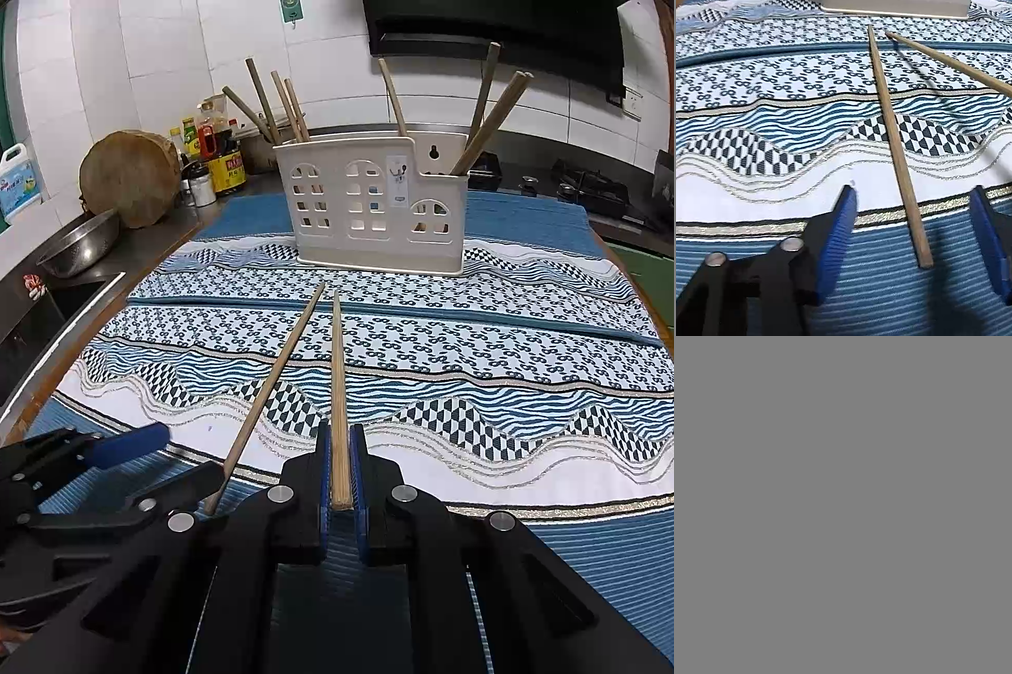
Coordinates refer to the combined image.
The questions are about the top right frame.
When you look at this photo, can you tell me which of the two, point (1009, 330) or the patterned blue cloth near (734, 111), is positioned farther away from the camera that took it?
the patterned blue cloth near (734, 111)
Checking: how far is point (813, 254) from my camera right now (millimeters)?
approximately 84 mm
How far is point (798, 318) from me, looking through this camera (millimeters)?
approximately 58 mm
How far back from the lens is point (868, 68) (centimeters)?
approximately 22.8 cm
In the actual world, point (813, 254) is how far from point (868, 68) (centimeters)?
approximately 18.6 cm
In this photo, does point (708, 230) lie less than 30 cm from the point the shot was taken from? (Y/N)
Y
